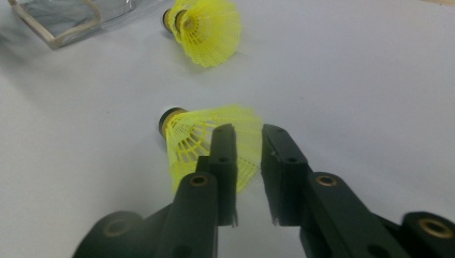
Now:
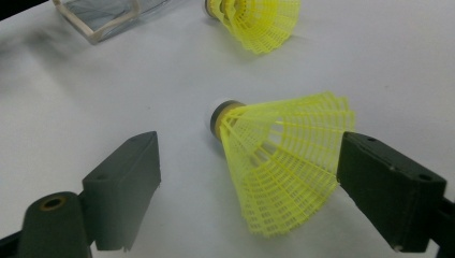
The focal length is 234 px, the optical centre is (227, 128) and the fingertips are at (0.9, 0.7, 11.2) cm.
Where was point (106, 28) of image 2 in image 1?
[67, 35]
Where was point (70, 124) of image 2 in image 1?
[30, 126]
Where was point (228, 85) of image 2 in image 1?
[178, 94]
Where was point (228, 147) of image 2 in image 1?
[168, 145]
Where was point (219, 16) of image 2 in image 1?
[174, 32]
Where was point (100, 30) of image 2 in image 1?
[61, 36]
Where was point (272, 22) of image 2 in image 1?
[220, 39]
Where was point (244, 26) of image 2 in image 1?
[196, 42]
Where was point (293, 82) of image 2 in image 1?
[232, 92]
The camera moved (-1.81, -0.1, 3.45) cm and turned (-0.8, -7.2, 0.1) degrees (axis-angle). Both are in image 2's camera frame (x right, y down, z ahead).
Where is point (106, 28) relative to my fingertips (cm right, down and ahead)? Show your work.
In image 1: (67, 35)
Lens distortion: small
Corrected for the turn = (67, 35) rotated by (0.8, 7.2, -0.1) degrees = (106, 38)
Shift in y = 38 − 28 = 10 px
Pixels from centre = 38 − 128 = -90 px
Depth = (focal length × move down − pixels from centre × move ahead) ÷ shift = (234 × (-0.1) − (-90) × 3.45) ÷ 10 = (-23.4 − (-310.5)) ÷ 10 = 287.1 ÷ 10 = 28.7 cm
Right of the camera = (x − centre x) × depth ÷ focal length = (106 − 227) × 28.7 ÷ 234 = -14.8 cm
Down from the camera = (y − centre y) × depth ÷ focal length = (28 − 128) × 28.7 ÷ 234 = -12.3 cm
From the fingertips = (right, down, depth) − fingertips = (-14.8, -12.3, 28.7) − (0.9, 0.7, 11.2) = (-15.7, -13.0, 17.5) cm
Between the fingers? no
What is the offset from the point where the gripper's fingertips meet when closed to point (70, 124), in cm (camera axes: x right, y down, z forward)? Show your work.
In image 1: (30, 126)
Lens distortion: small
Corrected for the turn = (30, 126) rotated by (0.8, 7.2, -0.1) degrees = (76, 123)
Shift in x = 76 − 70 = 6 px, too small to triangulate
Depth ≈ 19.7 cm
Right of the camera = (x − centre x) × depth ÷ focal length = (70 − 227) × 19.7 ÷ 234 = -13.2 cm
Down from the camera = (y − centre y) × depth ÷ focal length = (124 − 128) × 19.7 ÷ 234 = -0.3 cm
From the fingertips = (right, down, depth) − fingertips = (-13.2, -0.3, 19.7) − (0.9, 0.7, 11.2) = (-14.1, -1.0, 8.5) cm
Between the fingers? no
